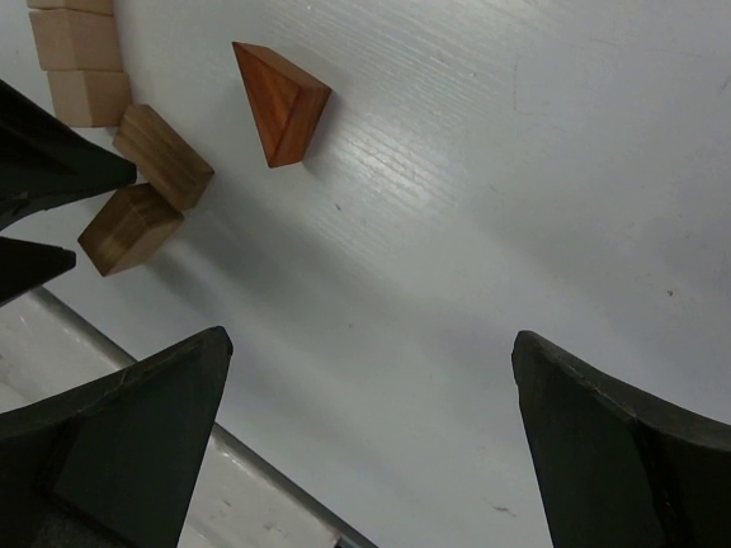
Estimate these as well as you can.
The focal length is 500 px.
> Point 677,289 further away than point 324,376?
no
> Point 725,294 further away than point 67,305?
no
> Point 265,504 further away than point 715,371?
yes
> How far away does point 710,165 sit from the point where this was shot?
190 mm
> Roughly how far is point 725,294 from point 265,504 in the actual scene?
318 mm
